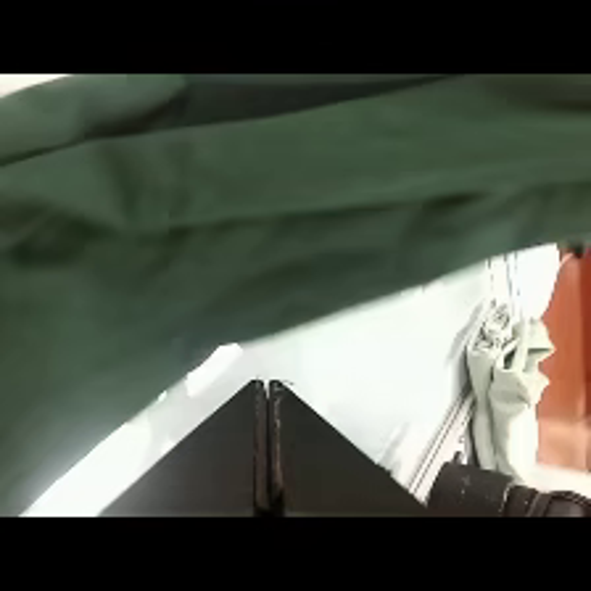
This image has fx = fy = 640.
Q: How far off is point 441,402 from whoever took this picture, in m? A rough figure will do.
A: 0.66m.
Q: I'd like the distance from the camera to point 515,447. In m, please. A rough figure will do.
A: 0.71m.
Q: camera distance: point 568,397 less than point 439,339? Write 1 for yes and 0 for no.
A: 0
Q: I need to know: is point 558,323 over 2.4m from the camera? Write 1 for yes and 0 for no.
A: 0
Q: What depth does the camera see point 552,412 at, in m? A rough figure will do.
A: 1.06m.
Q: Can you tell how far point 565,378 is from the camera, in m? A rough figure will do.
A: 1.11m.
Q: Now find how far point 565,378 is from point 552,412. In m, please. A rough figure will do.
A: 0.09m.
